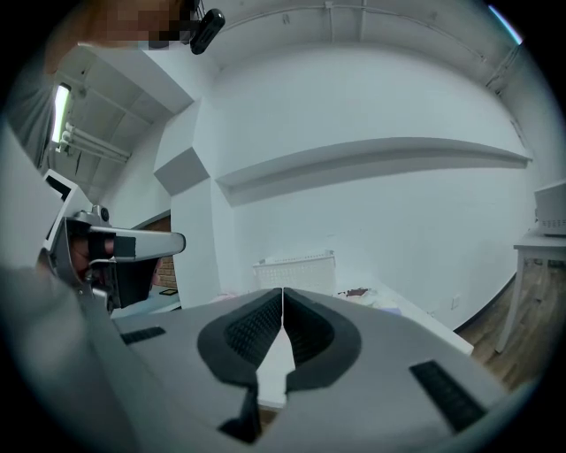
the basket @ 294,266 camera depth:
0.493 meters
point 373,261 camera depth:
0.642 meters
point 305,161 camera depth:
0.720 meters
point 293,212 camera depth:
0.769 meters
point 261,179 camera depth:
0.833 meters
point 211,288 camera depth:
0.631 meters
